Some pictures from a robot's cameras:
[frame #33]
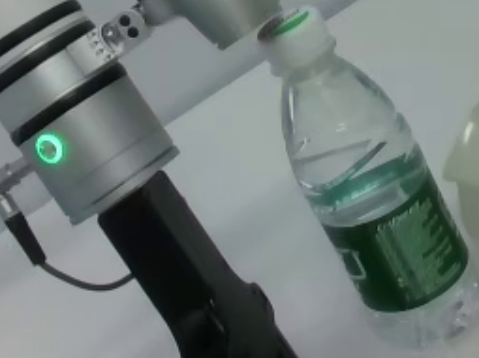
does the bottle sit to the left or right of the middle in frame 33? right
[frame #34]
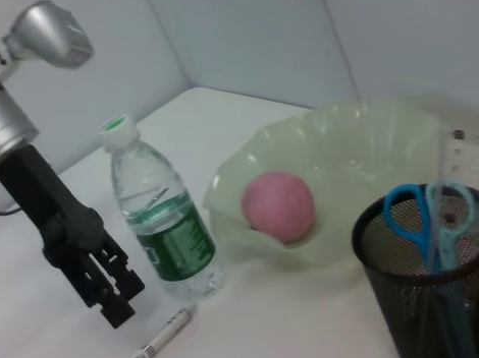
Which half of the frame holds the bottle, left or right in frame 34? left
